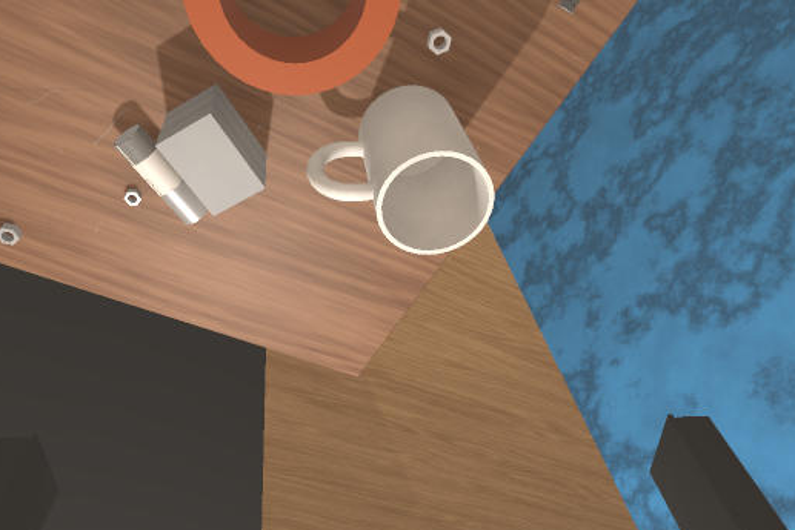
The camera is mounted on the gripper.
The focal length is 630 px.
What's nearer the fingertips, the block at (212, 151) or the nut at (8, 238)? the block
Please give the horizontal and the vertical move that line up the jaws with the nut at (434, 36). right by 0.055 m and up by 0.006 m
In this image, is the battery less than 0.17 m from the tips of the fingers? no
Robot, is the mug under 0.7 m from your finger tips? yes
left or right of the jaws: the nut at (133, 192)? left
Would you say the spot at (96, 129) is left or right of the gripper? left
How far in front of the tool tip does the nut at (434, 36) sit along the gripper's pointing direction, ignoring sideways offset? roughly 0.327 m
